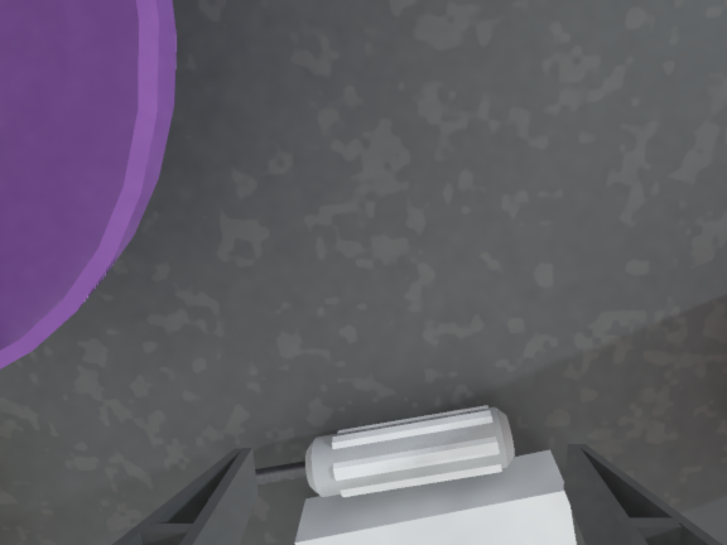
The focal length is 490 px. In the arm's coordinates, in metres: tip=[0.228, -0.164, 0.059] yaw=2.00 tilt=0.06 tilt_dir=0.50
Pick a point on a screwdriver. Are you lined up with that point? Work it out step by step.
Screwdriver: pixel (403, 453)
Where the gripper would land: (407, 347)
Error right in the picture ~ -0.003 m
Error up in the picture ~ -0.027 m
Picture right, in the arm's axes = (cos(yaw), sin(yaw)) = (cos(2.00), sin(2.00)) = (-0.416, 0.909)
Picture up, in the arm's axes = (-sin(yaw), cos(yaw)) = (-0.909, -0.416)
Move = error right * picture right + error up * picture up = -0.003 * (-0.416, 0.909) + (-0.027) * (-0.909, -0.416) = (0.026, 0.009) m
New position = tip + move = (0.228, -0.164) + (0.026, 0.009) = (0.254, -0.155) m
Distance to move = sqrt(0.026**2 + 0.009**2) = 0.028 m
Lined up (within 0.02 m)? 0.028 >= 0.02, so no
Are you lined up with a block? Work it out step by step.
Block: pixel (437, 533)
Where the gripper would land: (407, 347)
Error right in the picture ~ 0.009 m
Error up in the picture ~ -0.058 m
Picture right, in the arm's axes = (cos(yaw), sin(yaw)) = (cos(2.00), sin(2.00)) = (-0.416, 0.909)
Picture up, in the arm's axes = (-sin(yaw), cos(yaw)) = (-0.909, -0.416)
Move = error right * picture right + error up * picture up = 0.009 * (-0.416, 0.909) + (-0.058) * (-0.909, -0.416) = (0.049, 0.032) m
New position = tip + move = (0.228, -0.164) + (0.049, 0.032) = (0.277, -0.132) m
Distance to move = sqrt(0.049**2 + 0.032**2) = 0.059 m
Lined up (within 0.02 m)? 0.059 >= 0.02, so no
